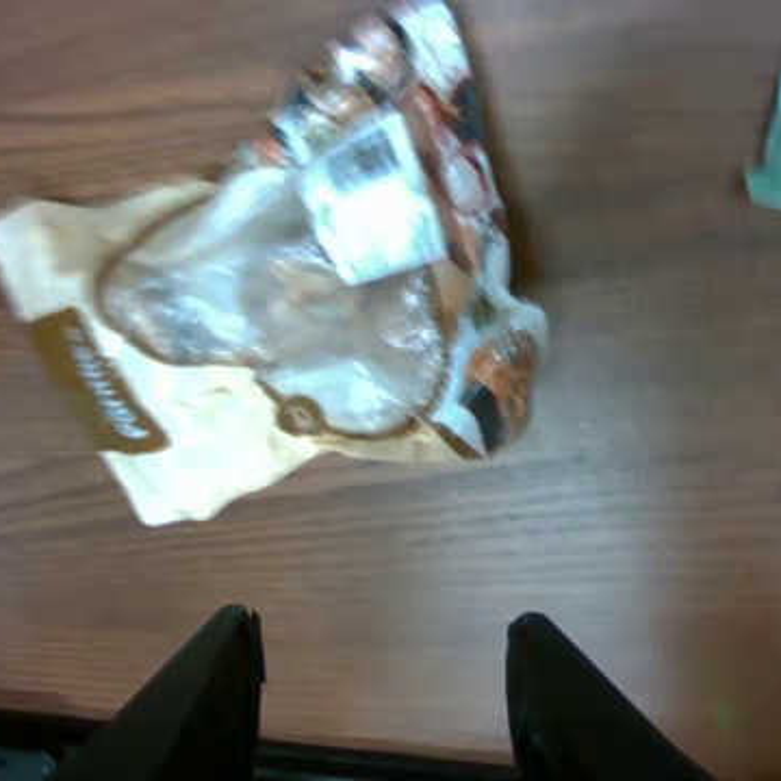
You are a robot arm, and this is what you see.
Give three numbers, x, y, z, in centimeters: the position of the barcode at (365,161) relative to the camera, with axes x right, y down, z forward.
(-1.1, -7.4, 22.9)
